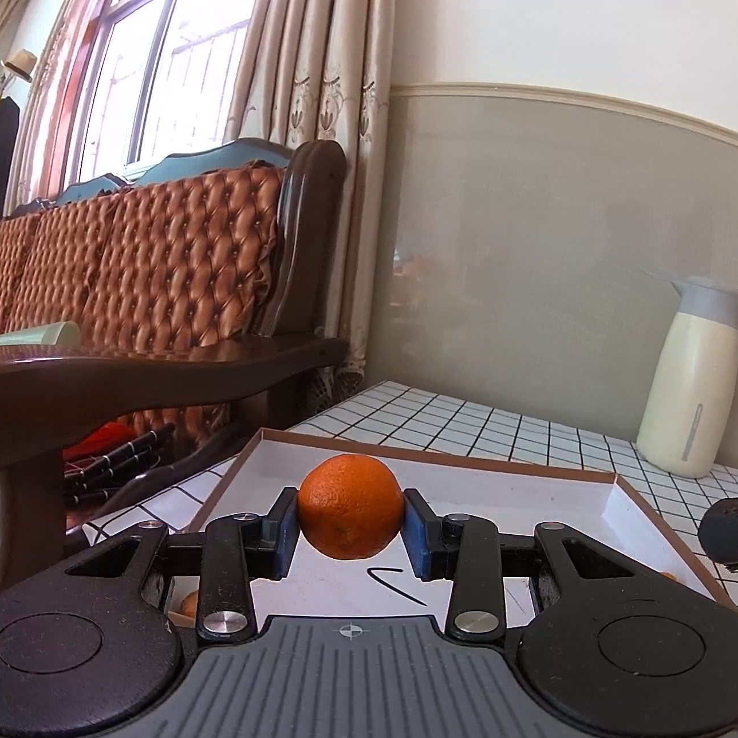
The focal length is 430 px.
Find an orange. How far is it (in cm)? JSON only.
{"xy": [350, 506], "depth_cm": 12.8}
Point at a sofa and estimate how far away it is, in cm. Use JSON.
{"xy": [152, 275], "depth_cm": 69.3}
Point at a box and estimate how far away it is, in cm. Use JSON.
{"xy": [655, 527], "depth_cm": 26.0}
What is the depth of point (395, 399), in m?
0.64
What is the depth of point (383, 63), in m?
0.59
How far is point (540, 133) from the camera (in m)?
0.56
